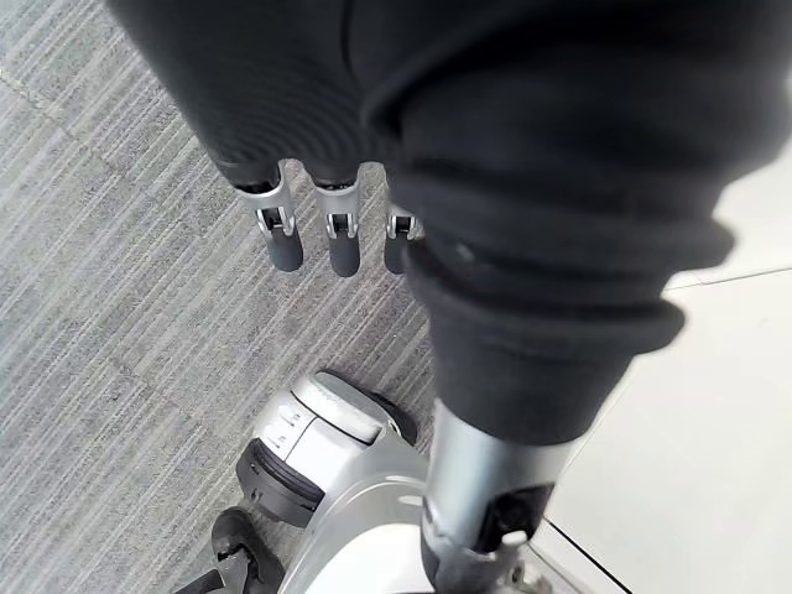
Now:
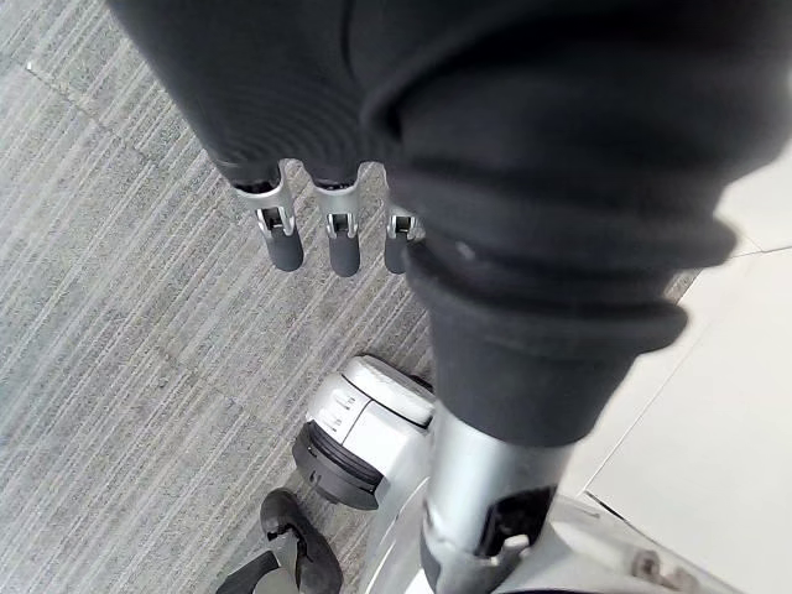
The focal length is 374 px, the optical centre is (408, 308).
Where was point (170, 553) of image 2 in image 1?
[114, 574]
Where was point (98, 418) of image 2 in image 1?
[45, 430]
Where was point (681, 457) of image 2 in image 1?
[621, 476]
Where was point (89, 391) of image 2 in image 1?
[38, 402]
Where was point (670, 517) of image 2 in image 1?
[609, 535]
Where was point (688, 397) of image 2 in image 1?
[630, 418]
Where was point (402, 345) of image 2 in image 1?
[365, 363]
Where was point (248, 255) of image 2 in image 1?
[212, 268]
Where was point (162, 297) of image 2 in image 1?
[120, 307]
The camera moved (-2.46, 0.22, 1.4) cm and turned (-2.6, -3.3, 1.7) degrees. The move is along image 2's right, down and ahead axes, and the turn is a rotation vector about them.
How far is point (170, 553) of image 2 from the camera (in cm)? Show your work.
In image 1: (114, 574)
Lens distortion: small
Without the rotation = (114, 574) rotated by (2.6, 3.3, -1.7) degrees = (162, 547)
Parallax in x = 162 - 170 = -8 px, too small to triangulate
Estimated depth ~ 63.1 cm
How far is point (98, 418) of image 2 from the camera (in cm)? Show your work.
In image 1: (45, 430)
Lens distortion: small
Without the rotation = (45, 430) rotated by (2.6, 3.3, -1.7) degrees = (92, 415)
Parallax in x = 92 - 98 = -6 px, too small to triangulate
Estimated depth ~ 61.2 cm
